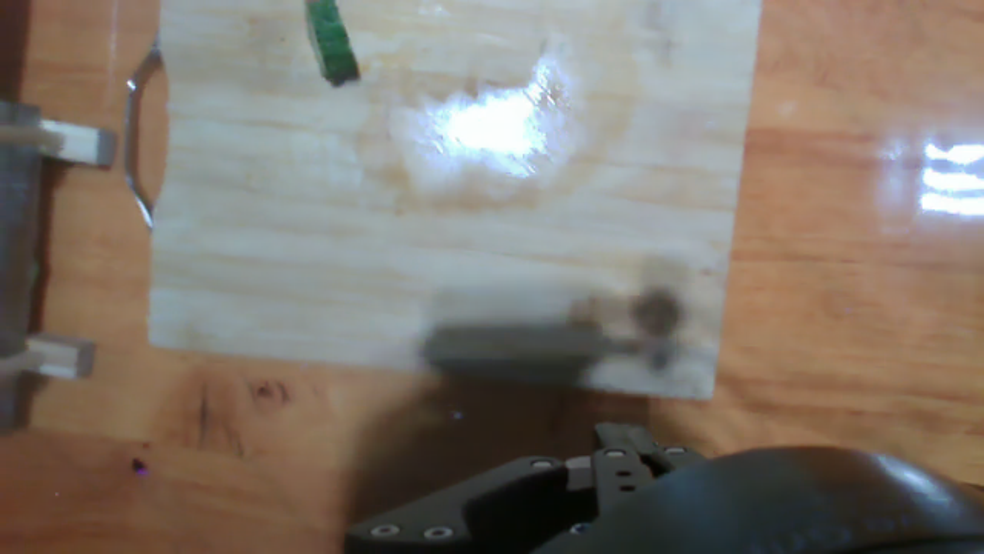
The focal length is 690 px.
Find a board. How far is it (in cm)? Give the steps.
Location: (455, 216)
Opposite edges: (166, 176), (736, 199)
Span in the image = √((736 − 166)² + (199 − 176)²) = 570 px
Physical span ≈ 32.7 cm
Distance = focal length × physical span ÷ span in the image = 690 × 32.7 ÷ 570 = 39.6 cm
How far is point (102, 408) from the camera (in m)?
0.422
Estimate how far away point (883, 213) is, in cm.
43.0
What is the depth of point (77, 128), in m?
0.387
